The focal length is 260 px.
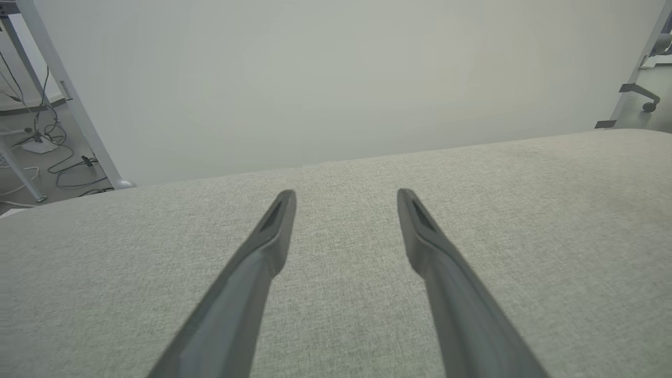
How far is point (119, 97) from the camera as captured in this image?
18.15 inches

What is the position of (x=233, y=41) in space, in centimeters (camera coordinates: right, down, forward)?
(-17.4, -24.0, 43.3)

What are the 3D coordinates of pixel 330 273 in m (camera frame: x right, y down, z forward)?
(-0.003, 0.065, 0.178)

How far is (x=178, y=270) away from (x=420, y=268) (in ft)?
0.599

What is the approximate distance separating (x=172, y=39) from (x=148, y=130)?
18.8 centimetres

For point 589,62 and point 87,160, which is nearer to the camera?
point 589,62

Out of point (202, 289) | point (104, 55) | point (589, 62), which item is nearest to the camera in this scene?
point (202, 289)

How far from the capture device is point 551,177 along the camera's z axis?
0.902 feet

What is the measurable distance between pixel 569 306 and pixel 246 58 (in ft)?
1.700

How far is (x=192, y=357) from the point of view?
0.165ft

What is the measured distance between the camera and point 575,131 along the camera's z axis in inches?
24.39

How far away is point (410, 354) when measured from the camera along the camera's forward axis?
133mm

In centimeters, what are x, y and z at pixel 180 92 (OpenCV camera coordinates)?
(-28.8, -16.5, 46.8)

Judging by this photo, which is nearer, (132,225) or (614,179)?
(132,225)

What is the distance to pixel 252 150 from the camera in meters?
0.550

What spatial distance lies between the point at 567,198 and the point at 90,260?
425 millimetres

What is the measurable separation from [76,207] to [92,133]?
1.038 ft

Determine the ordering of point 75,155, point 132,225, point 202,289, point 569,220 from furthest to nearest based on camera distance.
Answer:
point 75,155
point 132,225
point 569,220
point 202,289

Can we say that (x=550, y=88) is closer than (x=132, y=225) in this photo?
No

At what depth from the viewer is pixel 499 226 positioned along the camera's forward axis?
21.0 centimetres

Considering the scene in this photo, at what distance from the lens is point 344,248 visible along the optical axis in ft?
0.644

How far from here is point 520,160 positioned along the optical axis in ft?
1.038

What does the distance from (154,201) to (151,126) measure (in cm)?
30.7
